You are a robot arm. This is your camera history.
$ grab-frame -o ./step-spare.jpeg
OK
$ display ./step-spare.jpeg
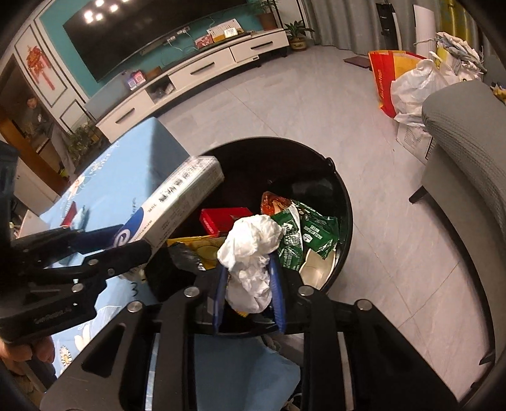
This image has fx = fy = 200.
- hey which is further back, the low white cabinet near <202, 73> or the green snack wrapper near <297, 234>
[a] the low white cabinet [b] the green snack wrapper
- [a] the low white cabinet
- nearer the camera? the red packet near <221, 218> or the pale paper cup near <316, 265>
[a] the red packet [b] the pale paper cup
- [b] the pale paper cup
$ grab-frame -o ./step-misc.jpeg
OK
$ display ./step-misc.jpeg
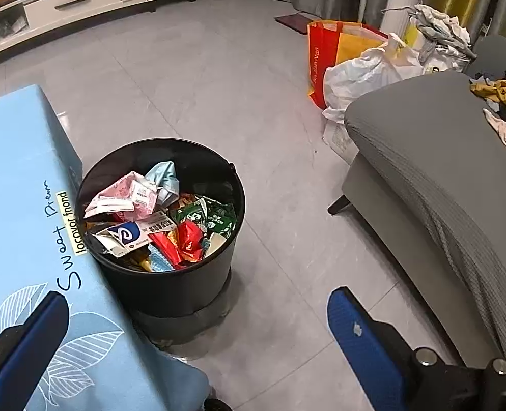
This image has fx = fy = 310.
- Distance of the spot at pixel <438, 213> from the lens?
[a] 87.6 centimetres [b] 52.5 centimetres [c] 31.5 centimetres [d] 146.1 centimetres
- [b] 52.5 centimetres
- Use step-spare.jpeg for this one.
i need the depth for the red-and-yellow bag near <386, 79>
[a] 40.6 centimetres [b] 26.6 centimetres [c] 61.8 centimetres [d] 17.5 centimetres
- [c] 61.8 centimetres
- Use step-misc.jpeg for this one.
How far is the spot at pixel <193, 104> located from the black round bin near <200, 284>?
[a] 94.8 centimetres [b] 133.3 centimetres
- [a] 94.8 centimetres
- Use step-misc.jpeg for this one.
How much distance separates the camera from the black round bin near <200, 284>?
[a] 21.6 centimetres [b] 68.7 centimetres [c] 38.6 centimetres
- [c] 38.6 centimetres
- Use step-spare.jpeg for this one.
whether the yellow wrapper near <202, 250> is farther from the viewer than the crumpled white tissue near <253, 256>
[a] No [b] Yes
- [b] Yes
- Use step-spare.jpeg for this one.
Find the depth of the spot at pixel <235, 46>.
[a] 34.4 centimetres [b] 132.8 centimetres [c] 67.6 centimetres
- [b] 132.8 centimetres
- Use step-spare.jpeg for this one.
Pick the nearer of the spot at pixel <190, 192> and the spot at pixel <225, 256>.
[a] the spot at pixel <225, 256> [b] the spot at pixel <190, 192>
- [a] the spot at pixel <225, 256>
